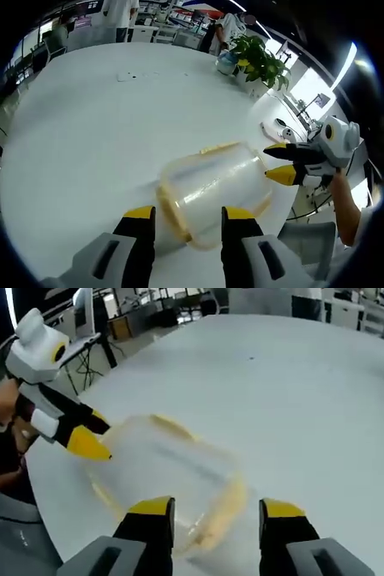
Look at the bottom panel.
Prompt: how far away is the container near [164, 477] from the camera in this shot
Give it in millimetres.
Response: 248mm

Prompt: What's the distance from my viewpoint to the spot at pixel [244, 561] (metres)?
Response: 0.149m

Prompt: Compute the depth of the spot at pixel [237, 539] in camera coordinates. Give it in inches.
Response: 6.6in

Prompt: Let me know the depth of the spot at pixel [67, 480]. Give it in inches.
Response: 11.4in

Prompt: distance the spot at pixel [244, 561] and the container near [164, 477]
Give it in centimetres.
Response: 15.2cm

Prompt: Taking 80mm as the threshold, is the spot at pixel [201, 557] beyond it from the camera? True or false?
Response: true

